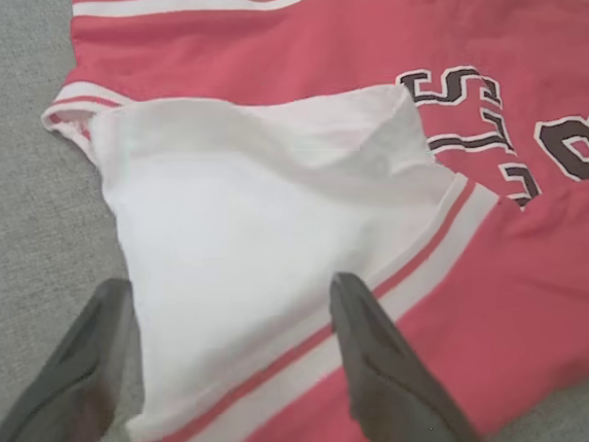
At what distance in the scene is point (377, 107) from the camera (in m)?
0.191

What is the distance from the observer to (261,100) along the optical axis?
21.4 cm

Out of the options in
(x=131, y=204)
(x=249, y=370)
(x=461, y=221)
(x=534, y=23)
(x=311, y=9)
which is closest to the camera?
(x=249, y=370)

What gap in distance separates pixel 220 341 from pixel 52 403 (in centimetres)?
5.9

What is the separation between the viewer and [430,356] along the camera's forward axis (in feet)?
0.509

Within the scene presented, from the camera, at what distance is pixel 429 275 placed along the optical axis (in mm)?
166

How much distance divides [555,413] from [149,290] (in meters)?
0.142

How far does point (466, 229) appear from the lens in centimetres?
18.1

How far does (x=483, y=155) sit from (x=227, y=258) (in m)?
0.132

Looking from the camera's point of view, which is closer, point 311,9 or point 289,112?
point 289,112

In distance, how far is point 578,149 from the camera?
255 mm

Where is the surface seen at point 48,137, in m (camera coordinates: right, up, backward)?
(-0.092, 0.032, -0.179)

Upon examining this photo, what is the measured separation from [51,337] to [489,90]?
22.2 centimetres

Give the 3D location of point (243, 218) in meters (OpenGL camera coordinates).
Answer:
(-0.016, 0.001, -0.157)

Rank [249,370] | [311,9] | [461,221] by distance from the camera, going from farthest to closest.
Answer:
[311,9] > [461,221] > [249,370]

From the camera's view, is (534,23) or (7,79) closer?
(7,79)

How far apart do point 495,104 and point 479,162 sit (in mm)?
46

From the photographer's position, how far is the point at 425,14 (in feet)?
0.877

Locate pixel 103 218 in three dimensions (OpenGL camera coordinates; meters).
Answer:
(-0.065, 0.001, -0.164)

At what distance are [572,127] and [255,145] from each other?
0.174 m

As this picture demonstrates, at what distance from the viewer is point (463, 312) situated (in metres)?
0.166

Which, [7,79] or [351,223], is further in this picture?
[7,79]

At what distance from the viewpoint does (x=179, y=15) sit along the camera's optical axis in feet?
0.760
